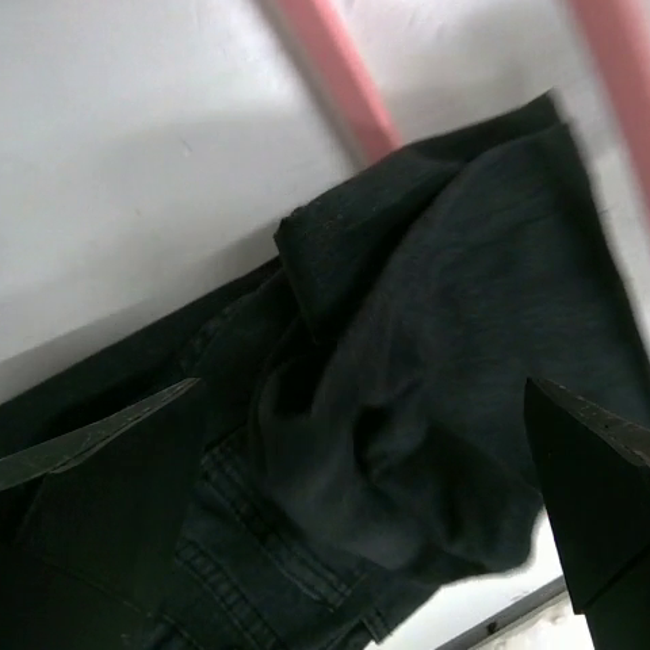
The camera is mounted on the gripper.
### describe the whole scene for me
a bunched-up black garment with visible stitched seams lies on a shiny whitish surface. two pink strips run across the surface near the top and right. dark gripper fingers poke in from the left and right edges.

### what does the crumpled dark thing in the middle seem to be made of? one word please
fabric

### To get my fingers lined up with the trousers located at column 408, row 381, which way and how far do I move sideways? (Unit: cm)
1.5 centimeters to the right, roughly.

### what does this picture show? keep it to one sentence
a close-up of a crumpled black piece of clothing on a pale surface with pink strips, seen between two dark gripper fingers.

